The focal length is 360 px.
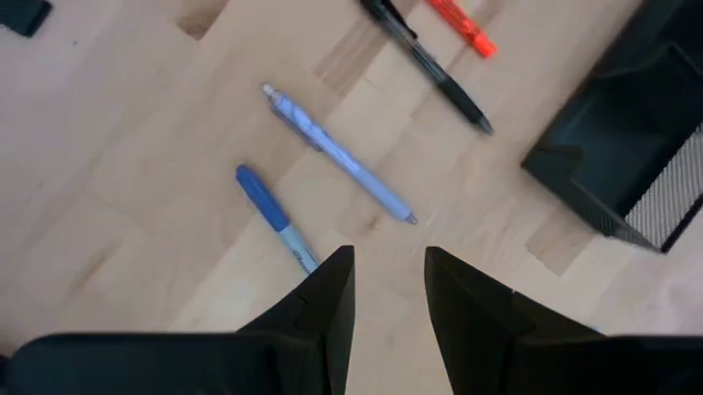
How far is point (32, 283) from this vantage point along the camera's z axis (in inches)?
9.24

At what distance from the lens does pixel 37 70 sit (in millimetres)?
213

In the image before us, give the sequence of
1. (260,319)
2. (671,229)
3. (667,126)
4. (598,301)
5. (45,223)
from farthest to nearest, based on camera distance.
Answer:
(598,301)
(667,126)
(671,229)
(45,223)
(260,319)

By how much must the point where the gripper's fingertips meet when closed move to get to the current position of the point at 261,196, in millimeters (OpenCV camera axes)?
(-72, -19, 130)

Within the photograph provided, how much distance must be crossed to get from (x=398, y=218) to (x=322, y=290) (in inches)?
7.55

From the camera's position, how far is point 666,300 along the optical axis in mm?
319

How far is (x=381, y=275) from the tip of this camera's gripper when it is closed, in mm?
168

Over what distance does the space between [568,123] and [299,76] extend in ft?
0.684

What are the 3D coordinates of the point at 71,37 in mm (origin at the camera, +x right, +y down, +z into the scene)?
(-171, -98, 213)

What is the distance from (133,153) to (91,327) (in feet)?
0.421

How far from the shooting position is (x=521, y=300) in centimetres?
7.0

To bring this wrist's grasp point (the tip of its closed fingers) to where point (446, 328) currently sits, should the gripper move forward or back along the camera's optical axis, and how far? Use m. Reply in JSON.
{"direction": "back", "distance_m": 0.023}

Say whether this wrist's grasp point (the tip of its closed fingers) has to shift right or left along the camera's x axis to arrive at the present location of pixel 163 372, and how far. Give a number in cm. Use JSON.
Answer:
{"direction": "left", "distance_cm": 3.0}

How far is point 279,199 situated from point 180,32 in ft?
0.407

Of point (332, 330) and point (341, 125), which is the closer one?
point (332, 330)

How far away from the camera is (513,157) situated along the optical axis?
273 millimetres

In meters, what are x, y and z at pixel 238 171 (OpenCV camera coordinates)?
(-0.076, -0.018, 0.236)

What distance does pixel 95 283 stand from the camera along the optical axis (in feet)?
0.795

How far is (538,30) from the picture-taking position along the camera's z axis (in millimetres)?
257

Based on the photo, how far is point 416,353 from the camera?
0.948 feet

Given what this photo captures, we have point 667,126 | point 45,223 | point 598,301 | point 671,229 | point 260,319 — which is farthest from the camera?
point 598,301

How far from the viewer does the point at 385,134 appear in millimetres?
255

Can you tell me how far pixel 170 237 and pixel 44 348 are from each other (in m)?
0.232

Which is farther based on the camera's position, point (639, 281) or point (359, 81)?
point (639, 281)

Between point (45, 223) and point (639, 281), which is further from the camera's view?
point (639, 281)

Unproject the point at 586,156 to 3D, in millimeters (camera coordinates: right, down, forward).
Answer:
(187, -34, 281)

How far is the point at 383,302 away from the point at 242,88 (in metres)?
0.187
